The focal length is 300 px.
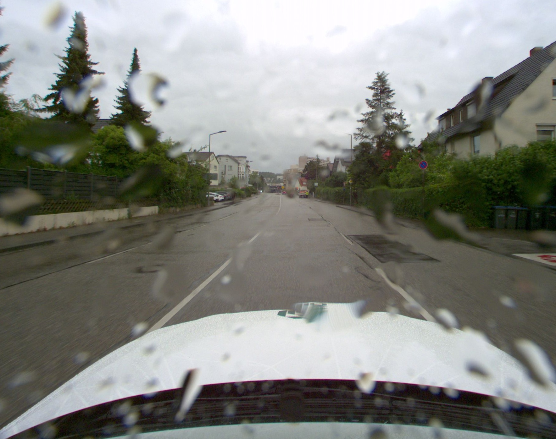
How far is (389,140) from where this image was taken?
104ft

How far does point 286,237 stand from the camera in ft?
36.2

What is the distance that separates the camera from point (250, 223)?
53.7 feet

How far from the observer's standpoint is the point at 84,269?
690cm

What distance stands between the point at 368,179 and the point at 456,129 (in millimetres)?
9153

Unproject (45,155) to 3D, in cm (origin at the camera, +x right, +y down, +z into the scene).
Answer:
(-1227, -340, 1685)

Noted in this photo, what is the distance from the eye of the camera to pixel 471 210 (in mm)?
12633

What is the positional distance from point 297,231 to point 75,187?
37.4ft

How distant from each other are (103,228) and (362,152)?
24521mm

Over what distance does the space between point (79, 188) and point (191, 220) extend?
5878mm

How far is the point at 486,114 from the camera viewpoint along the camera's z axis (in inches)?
690

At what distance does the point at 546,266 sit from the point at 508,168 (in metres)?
7.93

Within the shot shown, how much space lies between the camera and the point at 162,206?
76.5 ft

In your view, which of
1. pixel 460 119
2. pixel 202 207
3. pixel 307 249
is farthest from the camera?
pixel 202 207

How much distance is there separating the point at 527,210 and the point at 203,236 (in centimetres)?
1319

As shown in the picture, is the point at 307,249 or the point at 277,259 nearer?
the point at 277,259

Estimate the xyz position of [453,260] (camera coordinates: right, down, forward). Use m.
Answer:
(4.00, 0.90, 6.74)

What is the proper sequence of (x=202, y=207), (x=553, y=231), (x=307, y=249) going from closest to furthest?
(x=307, y=249)
(x=553, y=231)
(x=202, y=207)

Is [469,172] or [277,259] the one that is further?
[469,172]

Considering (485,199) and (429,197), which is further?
(429,197)

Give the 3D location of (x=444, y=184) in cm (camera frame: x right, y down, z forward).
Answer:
(762, -157, 1331)

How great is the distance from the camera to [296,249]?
8.57 metres

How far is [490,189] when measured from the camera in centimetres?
1208
